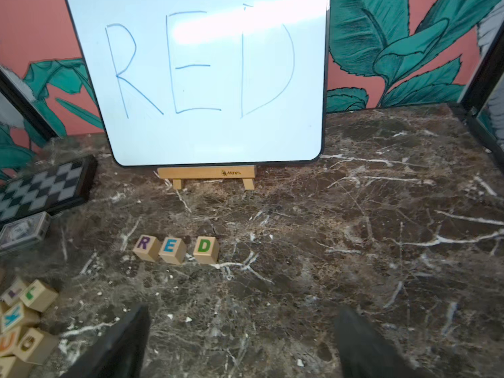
> Teleop here, how wide is the letter block at (x=206, y=250) so I can set the jaws? (in centimeters) Just the number.
3.9
> Find which of the wooden easel and the letter block at (x=206, y=250) lies farther from the camera.
wooden easel
